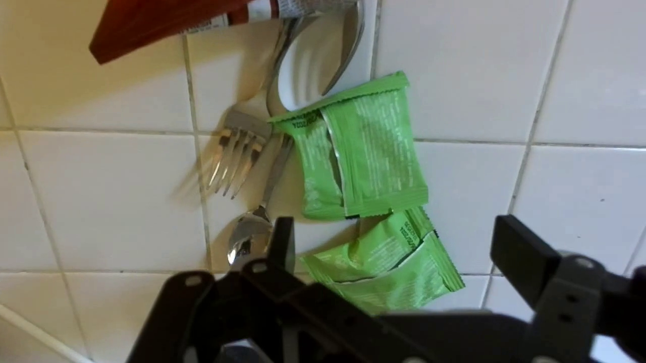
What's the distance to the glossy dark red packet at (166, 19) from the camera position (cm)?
I'd say 14.6 centimeters.

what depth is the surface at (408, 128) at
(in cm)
About 22.8 centimeters from the camera.

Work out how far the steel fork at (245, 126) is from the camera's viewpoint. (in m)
It's 0.234 meters away.

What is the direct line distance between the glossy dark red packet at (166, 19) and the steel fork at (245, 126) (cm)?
Just about 9.3 centimeters.

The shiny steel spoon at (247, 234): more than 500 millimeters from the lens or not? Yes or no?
no

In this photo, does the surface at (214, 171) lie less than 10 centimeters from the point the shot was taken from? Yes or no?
no

